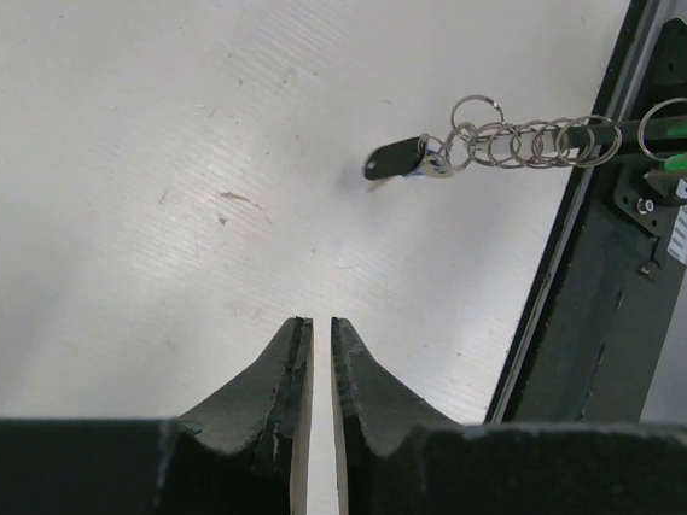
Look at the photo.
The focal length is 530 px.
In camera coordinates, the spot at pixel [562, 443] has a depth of 33 mm.
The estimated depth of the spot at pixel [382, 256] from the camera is 355 mm.
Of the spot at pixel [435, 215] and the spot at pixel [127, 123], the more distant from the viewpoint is the spot at pixel [435, 215].
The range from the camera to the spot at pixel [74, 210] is 278 mm.
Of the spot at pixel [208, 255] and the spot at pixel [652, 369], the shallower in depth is the spot at pixel [208, 255].
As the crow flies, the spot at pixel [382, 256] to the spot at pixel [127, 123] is 177 mm.
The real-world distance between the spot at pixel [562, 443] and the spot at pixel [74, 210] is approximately 295 mm.
